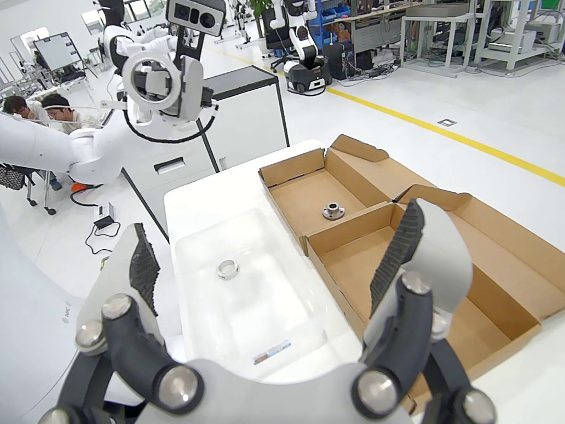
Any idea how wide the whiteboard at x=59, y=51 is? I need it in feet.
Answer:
1.7
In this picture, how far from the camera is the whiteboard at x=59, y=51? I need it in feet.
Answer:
13.3
